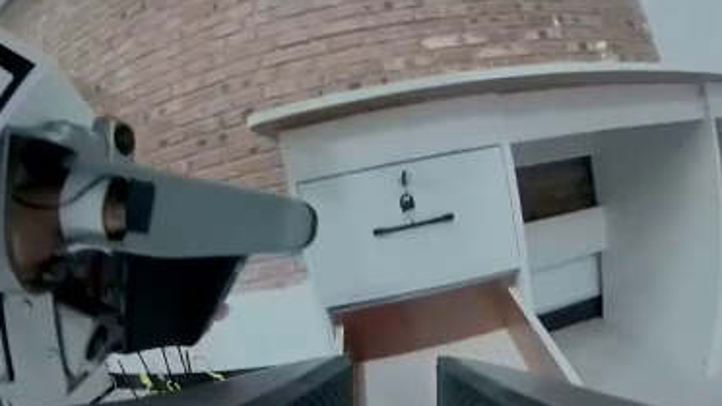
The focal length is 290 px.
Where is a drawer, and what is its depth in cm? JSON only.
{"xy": [358, 265], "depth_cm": 41.8}
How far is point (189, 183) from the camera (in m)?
0.098
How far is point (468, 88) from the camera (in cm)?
36.8
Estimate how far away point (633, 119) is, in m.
0.431
